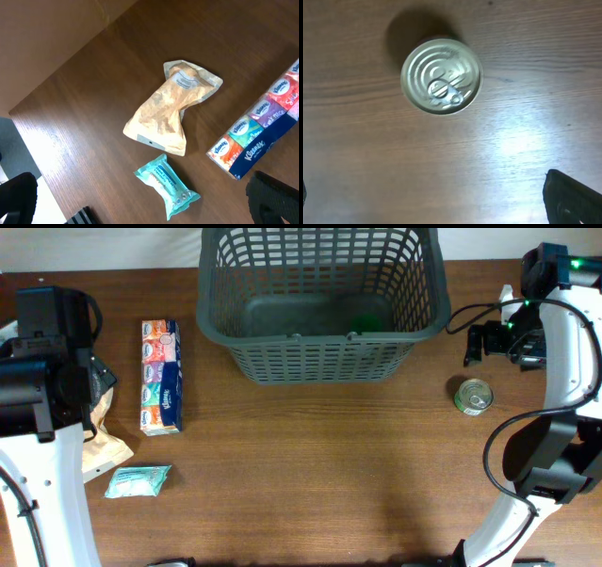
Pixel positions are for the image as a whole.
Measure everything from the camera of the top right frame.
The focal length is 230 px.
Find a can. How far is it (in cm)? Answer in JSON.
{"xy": [441, 77], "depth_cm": 21.5}
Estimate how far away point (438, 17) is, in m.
0.223
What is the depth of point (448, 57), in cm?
20.7
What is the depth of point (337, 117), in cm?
27.1
